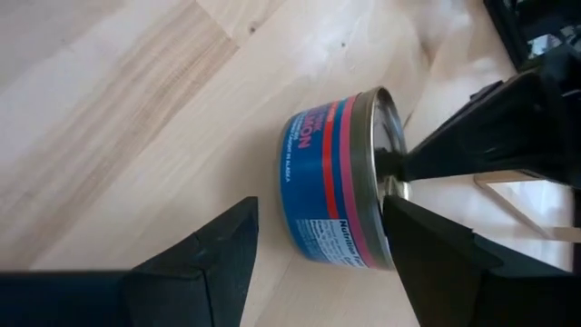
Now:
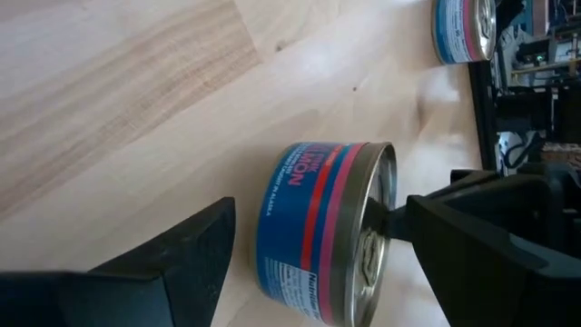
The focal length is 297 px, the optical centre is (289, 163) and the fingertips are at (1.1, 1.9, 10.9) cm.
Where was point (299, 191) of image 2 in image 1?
[309, 151]
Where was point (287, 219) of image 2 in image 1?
[305, 180]
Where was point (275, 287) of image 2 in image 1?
[313, 245]
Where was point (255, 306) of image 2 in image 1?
[296, 270]
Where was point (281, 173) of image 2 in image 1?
[290, 141]
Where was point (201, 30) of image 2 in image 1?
[176, 35]
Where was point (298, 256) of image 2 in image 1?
[325, 211]
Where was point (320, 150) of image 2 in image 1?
[320, 110]
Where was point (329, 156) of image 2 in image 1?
[328, 113]
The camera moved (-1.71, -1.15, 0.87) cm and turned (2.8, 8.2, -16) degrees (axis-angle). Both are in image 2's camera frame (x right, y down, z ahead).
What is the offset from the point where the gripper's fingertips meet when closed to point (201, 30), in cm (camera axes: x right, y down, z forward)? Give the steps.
Match in image 1: (176, 35)
Lens distortion: small
Corrected for the turn = (176, 35) rotated by (-2.8, -8.2, 16) degrees = (168, 12)
Disparity in x = 168 - 201 = -33 px
Pixels from centre = 168 - 289 = -121 px
Depth = (focal length * move right - pixels from centre * move ahead) / disparity = (297 * (-1.71) - (-121) * 0.87) / (-33) = (-507.87 - (-105.27)) / (-33) = -402.6 / (-33) = 12.2 cm
Right of the camera = (x - centre x) * depth / focal length = (201 - 289) * 12.2 / 297 = -3.6 cm
Down from the camera = (y - centre y) * depth / focal length = (30 - 163) * 12.2 / 297 = -5.5 cm
From the fingertips = (right, down, depth) - fingertips = (-3.6, -5.5, 12.2) - (1.1, 1.9, 10.9) = (-4.7, -7.4, 1.3) cm
Would closing now pinch that exact spot? no
